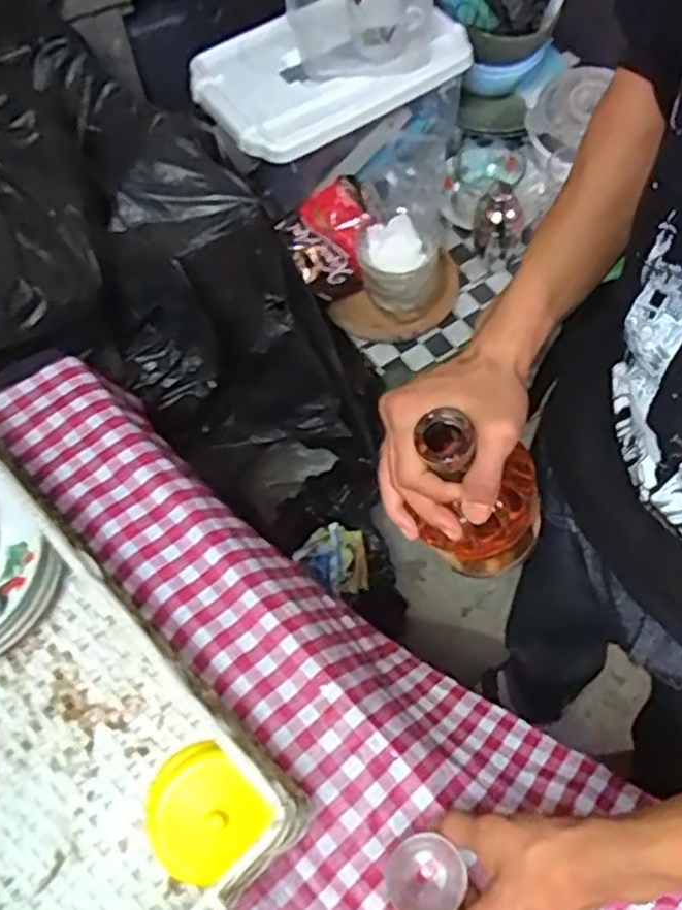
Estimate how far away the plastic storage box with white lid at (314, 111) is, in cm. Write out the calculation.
Endpoints: (215, 123), (439, 10)
Physical size: about 36.5 cm
Size in pixels = sqrt((439 - 215)^2 + (123 - 10)^2) = 251 px
Focal length: about 740 px
Distance = focal length * physical size / size in pixels = 740 * 36.5 / 251 = 107.6 cm
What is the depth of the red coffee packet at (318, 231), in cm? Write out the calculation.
Endpoints: (312, 193), (357, 290)
Physical size: about 15.5 cm
Size in pixels = sqrt((357 - 312)^2 + (290 - 193)^2) = 107 px
Distance = focal length * physical size / size in pixels = 740 * 15.5 / 107 = 107.2 cm
